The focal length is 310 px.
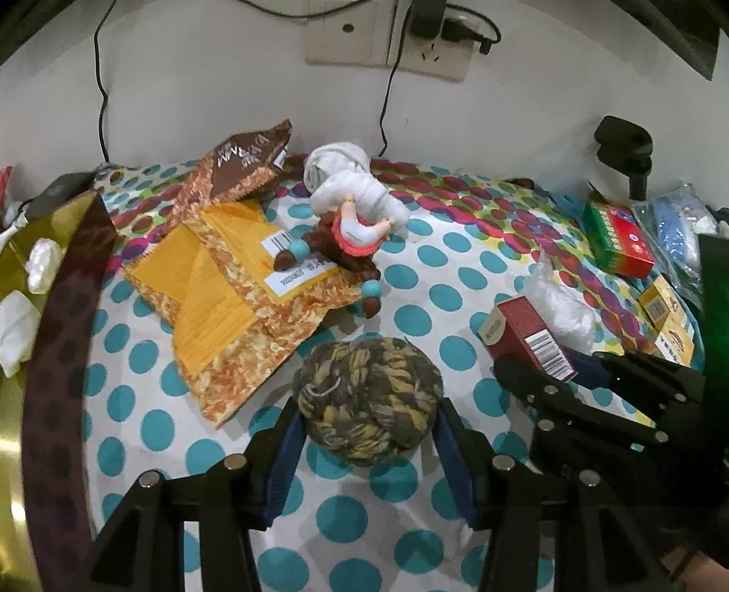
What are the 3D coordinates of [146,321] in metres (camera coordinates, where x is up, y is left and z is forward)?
(-0.014, 0.151, 0.171)

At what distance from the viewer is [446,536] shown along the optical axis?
110 millimetres

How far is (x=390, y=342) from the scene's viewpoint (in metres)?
0.113

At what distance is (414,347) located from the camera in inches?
4.49

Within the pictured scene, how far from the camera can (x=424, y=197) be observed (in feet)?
0.965

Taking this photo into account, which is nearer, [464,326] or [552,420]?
[552,420]

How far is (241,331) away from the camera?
13.8 centimetres

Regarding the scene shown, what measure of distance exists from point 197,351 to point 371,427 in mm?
94

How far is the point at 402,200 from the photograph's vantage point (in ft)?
0.932

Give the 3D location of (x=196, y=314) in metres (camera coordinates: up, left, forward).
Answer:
(-0.008, 0.087, 0.140)

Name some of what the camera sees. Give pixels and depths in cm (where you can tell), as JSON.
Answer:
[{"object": "gold round tin", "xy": [7, 425]}, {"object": "yellow-and-brown yarn ball", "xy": [368, 395], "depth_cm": 9.8}, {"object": "dotted cloth", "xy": [373, 495], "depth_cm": 12.3}]

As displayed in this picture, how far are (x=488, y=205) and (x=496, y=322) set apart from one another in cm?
18.4

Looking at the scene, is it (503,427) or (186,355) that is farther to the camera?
(503,427)

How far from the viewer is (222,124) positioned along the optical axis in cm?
29.9

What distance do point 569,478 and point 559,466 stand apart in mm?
28

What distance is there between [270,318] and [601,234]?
13.58 inches

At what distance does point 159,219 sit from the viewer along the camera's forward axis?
24.2 centimetres
